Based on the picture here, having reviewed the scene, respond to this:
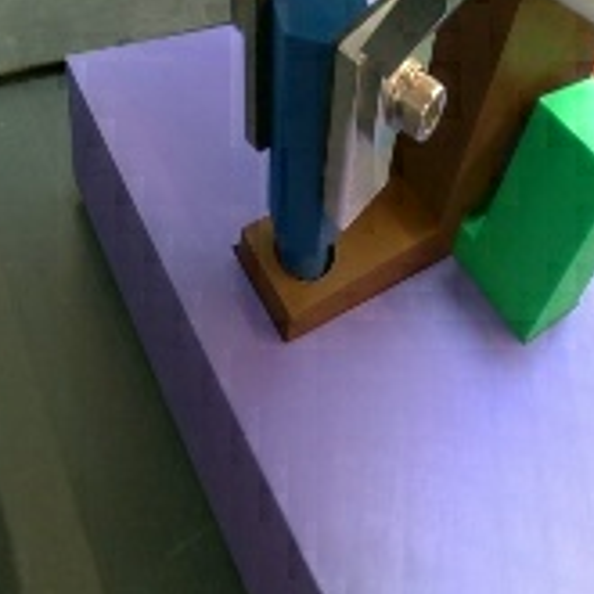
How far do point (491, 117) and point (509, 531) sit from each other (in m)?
0.091

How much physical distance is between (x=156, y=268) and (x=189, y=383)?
0.030 meters

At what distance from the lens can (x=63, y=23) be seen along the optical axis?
0.300 m

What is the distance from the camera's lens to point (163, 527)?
190 mm

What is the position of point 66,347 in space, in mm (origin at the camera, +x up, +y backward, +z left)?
(-15, -218, 90)

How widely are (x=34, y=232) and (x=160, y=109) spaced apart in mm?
75

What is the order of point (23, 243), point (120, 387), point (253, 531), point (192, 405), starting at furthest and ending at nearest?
point (23, 243) > point (120, 387) > point (192, 405) > point (253, 531)

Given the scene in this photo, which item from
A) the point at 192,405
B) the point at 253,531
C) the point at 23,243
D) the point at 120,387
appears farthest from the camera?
the point at 23,243

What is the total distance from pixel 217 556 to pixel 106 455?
0.157 feet

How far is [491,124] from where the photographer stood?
0.175 m

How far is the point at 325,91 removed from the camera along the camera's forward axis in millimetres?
126

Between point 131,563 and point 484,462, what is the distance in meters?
0.112

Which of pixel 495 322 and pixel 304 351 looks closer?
pixel 304 351

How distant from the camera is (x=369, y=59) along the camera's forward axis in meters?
0.111

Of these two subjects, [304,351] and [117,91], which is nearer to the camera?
[304,351]

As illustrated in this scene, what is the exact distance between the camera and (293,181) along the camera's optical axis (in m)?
0.142

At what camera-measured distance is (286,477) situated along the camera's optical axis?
5.89 inches

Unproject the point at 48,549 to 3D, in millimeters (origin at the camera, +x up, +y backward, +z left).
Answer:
(-60, -178, 79)

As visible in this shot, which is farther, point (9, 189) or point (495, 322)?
point (9, 189)

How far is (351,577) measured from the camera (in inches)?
5.48

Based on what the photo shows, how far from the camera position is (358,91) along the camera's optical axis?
4.45 inches

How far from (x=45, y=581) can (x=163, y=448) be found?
1.96 inches

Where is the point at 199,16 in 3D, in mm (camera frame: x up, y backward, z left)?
(131, -343, 60)
